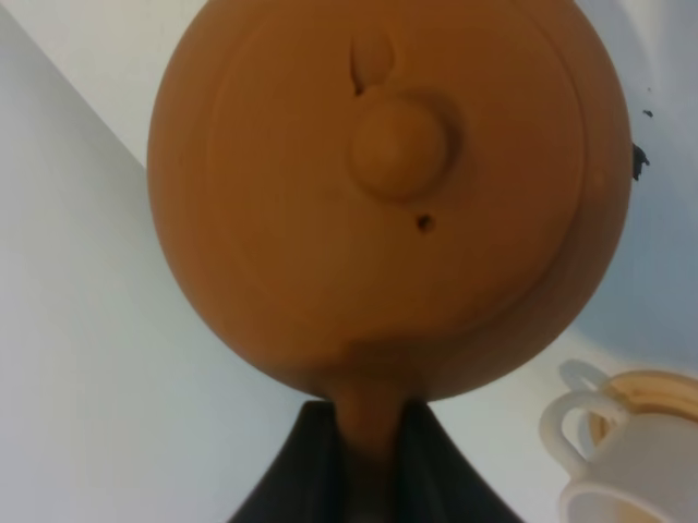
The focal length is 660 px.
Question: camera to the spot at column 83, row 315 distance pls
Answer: 43.2 cm

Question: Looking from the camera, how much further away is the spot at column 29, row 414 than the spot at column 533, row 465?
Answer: 9.3 cm

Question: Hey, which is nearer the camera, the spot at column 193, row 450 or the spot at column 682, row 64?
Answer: The spot at column 682, row 64

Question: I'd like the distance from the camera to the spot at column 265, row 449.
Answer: 46.5 cm

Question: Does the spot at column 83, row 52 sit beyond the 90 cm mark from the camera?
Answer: Nope

